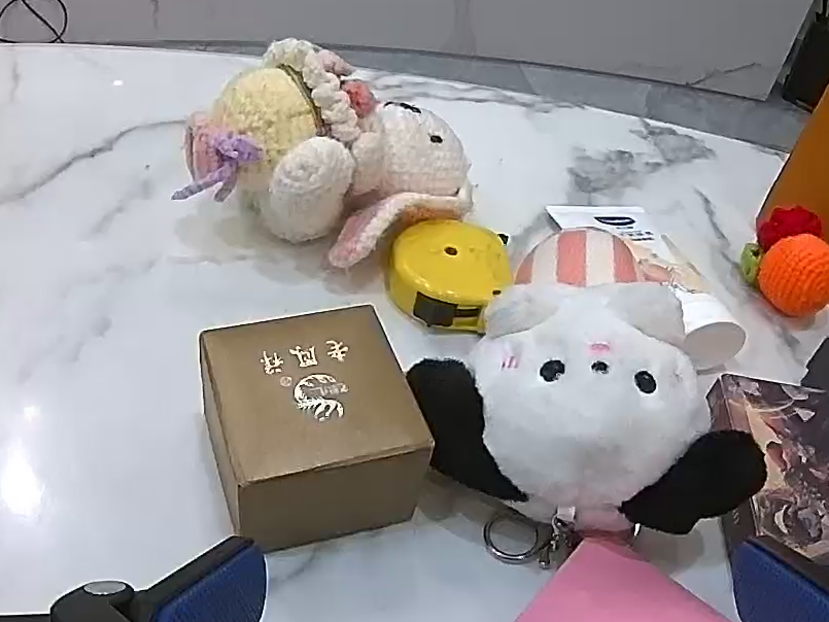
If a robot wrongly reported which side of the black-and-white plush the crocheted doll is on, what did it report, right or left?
Right
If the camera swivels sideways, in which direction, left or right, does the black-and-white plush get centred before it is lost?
Right
